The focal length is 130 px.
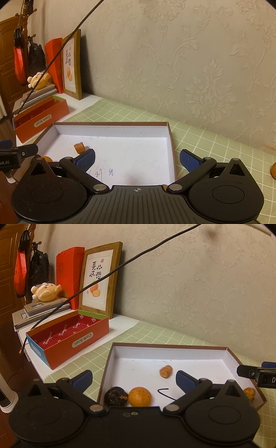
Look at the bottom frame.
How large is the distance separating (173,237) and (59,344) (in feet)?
1.29

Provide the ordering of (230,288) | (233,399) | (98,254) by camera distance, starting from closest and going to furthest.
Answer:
(233,399) → (230,288) → (98,254)

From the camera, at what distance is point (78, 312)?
1.588 feet

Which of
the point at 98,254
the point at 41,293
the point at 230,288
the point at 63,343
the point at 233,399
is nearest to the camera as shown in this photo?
the point at 233,399

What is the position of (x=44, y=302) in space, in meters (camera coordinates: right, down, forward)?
(-0.530, -0.225, 0.589)

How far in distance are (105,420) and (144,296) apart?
1.703 feet

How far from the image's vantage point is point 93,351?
0.34 meters

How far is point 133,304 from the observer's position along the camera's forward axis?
1.840 ft

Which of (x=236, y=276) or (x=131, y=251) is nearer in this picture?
(x=236, y=276)

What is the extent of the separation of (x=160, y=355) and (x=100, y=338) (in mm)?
205

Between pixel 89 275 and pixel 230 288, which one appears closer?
pixel 230 288

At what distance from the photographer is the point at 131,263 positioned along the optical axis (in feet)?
1.57

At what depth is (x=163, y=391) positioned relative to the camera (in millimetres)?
239

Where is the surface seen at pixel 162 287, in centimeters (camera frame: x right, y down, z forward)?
(10.3, -20.7, 45.8)

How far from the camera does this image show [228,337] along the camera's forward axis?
38.3 centimetres

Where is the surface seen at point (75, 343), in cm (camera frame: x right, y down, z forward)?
(-15.8, 0.5, 31.6)

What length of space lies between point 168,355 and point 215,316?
24.5 centimetres

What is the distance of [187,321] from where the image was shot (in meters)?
0.46

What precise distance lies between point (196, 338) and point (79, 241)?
0.86m

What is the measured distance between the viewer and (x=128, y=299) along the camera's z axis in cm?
56.6

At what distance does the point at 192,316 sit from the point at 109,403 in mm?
404

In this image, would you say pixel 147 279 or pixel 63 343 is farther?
pixel 147 279

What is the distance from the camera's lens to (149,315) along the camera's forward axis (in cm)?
54.1
